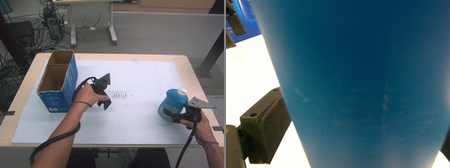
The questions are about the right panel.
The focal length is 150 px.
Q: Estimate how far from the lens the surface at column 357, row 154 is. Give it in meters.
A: Roughly 0.037 m
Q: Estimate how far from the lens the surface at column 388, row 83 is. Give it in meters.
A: Roughly 0.026 m
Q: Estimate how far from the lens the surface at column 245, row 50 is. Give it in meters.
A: Roughly 0.370 m
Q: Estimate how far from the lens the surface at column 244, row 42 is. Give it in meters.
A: Roughly 0.416 m
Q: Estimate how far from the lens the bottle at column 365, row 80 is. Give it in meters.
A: Roughly 0.026 m
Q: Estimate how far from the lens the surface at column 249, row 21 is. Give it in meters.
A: Roughly 0.419 m
